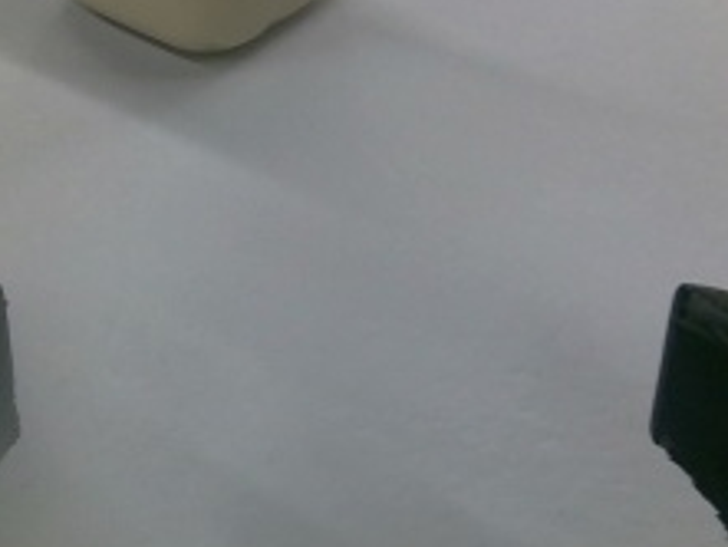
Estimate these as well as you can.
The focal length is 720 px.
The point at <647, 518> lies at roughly 13.9 cm from the camera.
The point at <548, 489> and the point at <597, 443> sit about 1.5 cm from each other.
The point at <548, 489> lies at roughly 14.0 cm from the camera.
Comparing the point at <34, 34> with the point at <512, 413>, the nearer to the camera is the point at <512, 413>.
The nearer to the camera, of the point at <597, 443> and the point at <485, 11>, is the point at <597, 443>.
